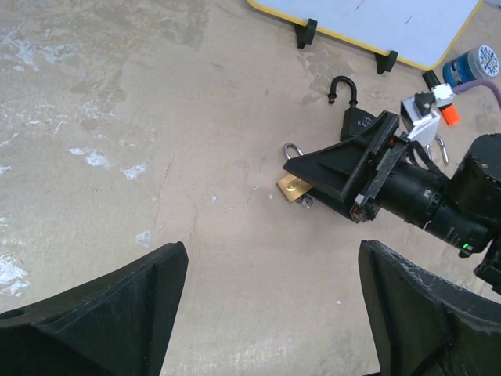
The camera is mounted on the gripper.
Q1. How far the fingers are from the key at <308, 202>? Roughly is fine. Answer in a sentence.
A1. From the fingertips, the distance to the key at <308, 202> comes to 29 cm.

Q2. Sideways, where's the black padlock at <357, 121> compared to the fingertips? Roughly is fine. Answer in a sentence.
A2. Measured left/right from the fingertips, the black padlock at <357, 121> sits 10 cm right.

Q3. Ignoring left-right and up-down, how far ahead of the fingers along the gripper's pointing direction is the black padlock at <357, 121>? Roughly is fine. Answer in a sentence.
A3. In the gripper's forward direction, the gap from the tips to the black padlock at <357, 121> measures 31 cm.

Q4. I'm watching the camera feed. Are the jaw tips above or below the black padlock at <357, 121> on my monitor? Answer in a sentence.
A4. The jaw tips appear below the black padlock at <357, 121> in the image.

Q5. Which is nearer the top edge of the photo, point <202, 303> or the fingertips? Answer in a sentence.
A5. The fingertips are closer to the top edge than point <202, 303>.

